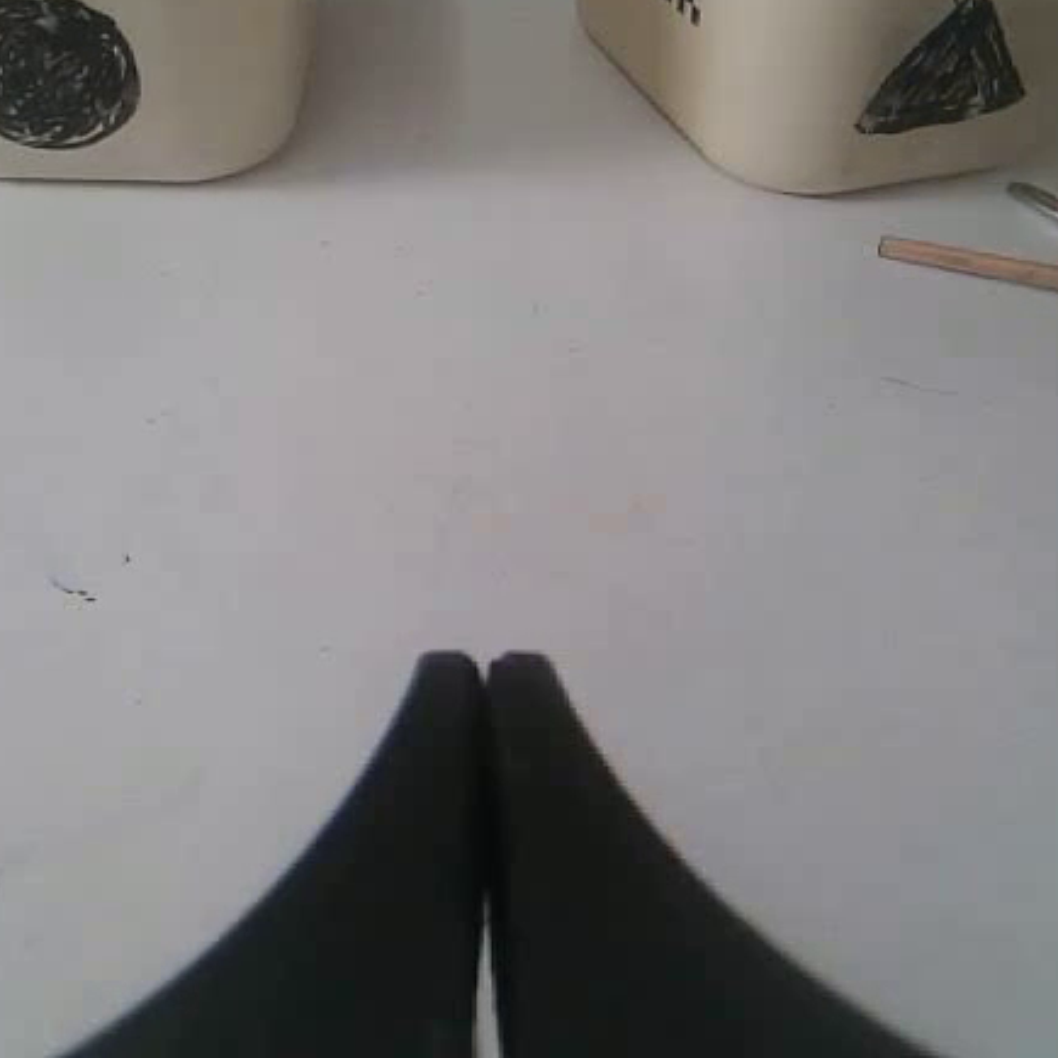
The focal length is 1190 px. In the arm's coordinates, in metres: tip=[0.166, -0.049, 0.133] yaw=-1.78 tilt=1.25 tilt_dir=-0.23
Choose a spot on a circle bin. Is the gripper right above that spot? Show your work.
Circle bin: at (183, 35)
Going straight down, the gripper lands: below the image
Gap right in the image: about -0.100 m
Gap up in the image: about 0.354 m
Image right, in the arm's axes = (cos(yaw), sin(yaw)) = (cos(-1.78), sin(-1.78)) = (-0.208, -0.978)
Image up, in the arm's axes = (-sin(yaw), cos(yaw)) = (0.978, -0.208)
Move = gap right * image right + gap up * image up = -0.100 * (-0.208, -0.978) + 0.354 * (0.978, -0.208) = (0.367, 0.024) m
New position = tip + move = (0.166, -0.049) + (0.367, 0.024) = (0.533, -0.025) m
Length of the move = sqrt(0.367^2 + 0.024^2) = 0.368 m
Lined up (within 0.02 m)? 0.368 >= 0.02, so no
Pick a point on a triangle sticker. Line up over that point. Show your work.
Triangle sticker: at (942, 64)
Going straight down, the gripper lands: below the image
Gap right in the image: about 0.181 m
Gap up in the image: about 0.360 m
Image right, in the arm's axes = (cos(yaw), sin(yaw)) = (cos(-1.78), sin(-1.78)) = (-0.208, -0.978)
Image up, in the arm's axes = (-sin(yaw), cos(yaw)) = (0.978, -0.208)
Move = gap right * image right + gap up * image up = 0.181 * (-0.208, -0.978) + 0.360 * (0.978, -0.208) = (0.314, -0.252) m
New position = tip + move = (0.166, -0.049) + (0.314, -0.252) = (0.480, -0.301) m
Length of the move = sqrt(0.314^2 + (-0.252)^2) = 0.403 m
Already lined up (within 0.02 m)? 0.403 >= 0.02, so no
